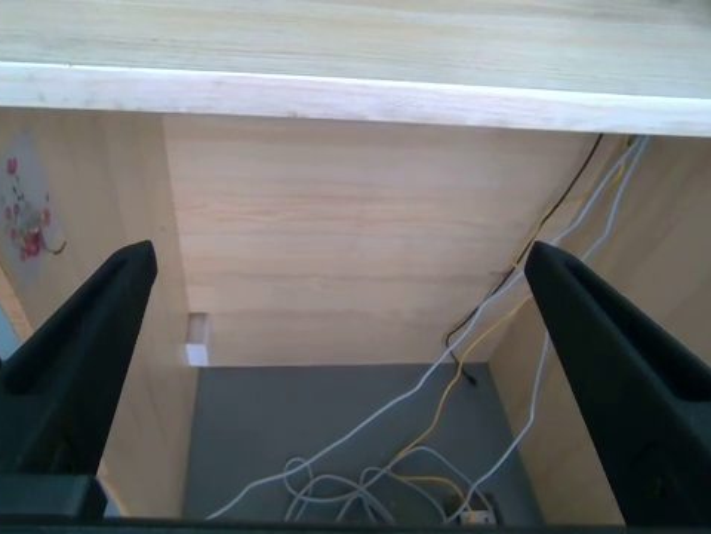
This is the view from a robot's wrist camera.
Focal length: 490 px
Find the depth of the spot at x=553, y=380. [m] 1.023 m
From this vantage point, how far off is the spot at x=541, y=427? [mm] 1058 mm
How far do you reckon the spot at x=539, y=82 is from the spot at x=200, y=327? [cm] 85.1 cm
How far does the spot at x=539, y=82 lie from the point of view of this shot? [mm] 238 mm
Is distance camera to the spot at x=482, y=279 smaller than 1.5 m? Yes
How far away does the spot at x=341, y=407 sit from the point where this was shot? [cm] 110.9 cm
